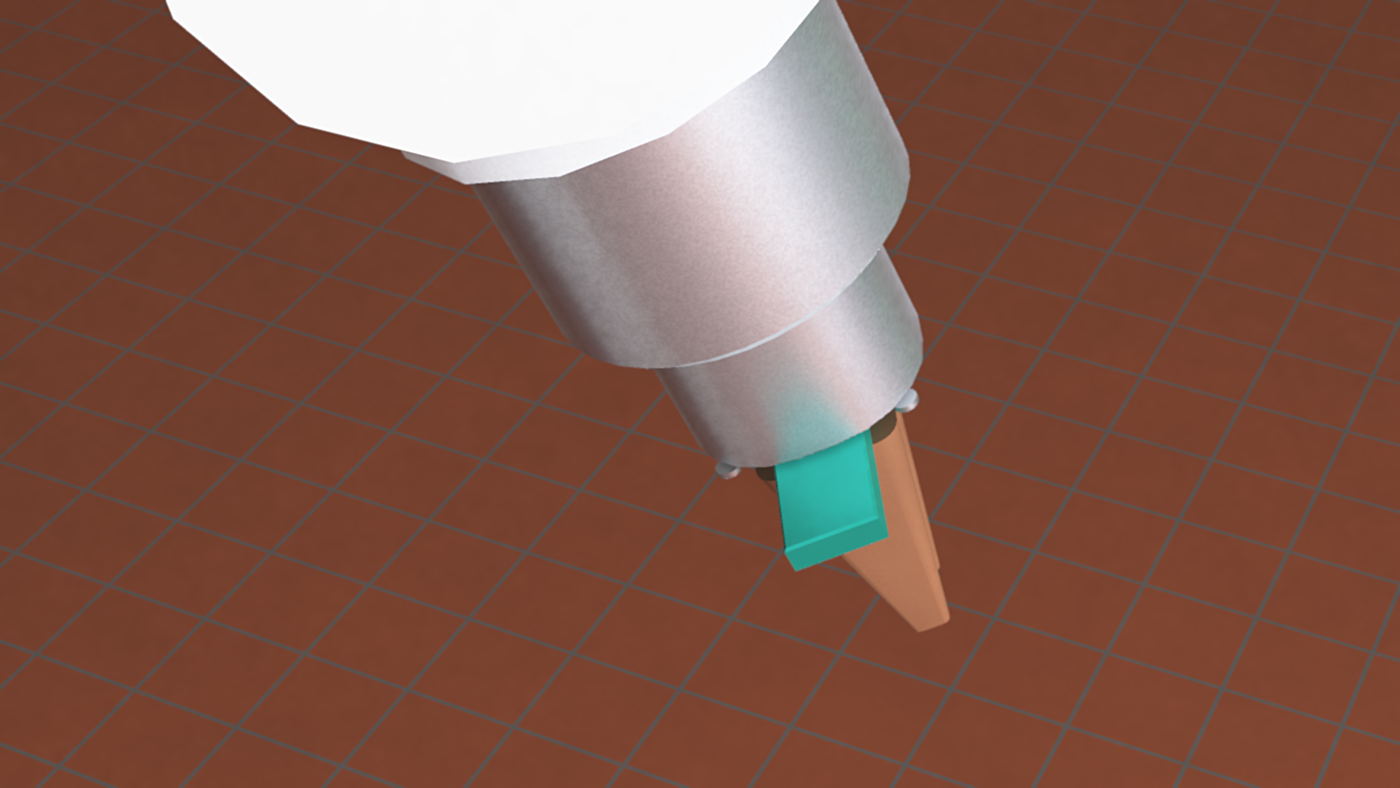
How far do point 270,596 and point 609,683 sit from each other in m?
0.15

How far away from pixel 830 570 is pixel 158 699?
284 mm

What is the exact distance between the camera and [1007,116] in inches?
55.76

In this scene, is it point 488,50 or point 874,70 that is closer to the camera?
point 488,50

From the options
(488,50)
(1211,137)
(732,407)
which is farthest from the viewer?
(1211,137)

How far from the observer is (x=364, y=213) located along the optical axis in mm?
1329

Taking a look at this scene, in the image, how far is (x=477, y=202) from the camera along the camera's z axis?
1.34 m

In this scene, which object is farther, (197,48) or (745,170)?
(197,48)

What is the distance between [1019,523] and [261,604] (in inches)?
12.89

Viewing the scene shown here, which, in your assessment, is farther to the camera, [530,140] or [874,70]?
[874,70]

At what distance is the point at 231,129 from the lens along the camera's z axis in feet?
4.59

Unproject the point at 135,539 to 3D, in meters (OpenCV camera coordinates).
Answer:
(-0.243, 0.063, 1.110)

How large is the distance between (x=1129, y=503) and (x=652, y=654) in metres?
0.23

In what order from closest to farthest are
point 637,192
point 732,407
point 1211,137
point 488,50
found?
point 488,50 < point 637,192 < point 732,407 < point 1211,137

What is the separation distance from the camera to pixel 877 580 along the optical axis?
19.87 inches

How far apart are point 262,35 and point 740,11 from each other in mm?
70

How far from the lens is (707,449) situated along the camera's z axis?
0.48 meters

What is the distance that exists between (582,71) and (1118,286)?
93.1 centimetres

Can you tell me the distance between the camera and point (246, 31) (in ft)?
1.16

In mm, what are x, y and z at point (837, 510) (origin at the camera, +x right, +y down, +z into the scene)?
(24, 21, 456)

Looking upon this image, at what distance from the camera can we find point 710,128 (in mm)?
412

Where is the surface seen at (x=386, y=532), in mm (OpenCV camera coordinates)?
(-136, 60, 1115)

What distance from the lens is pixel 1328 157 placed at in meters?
1.38
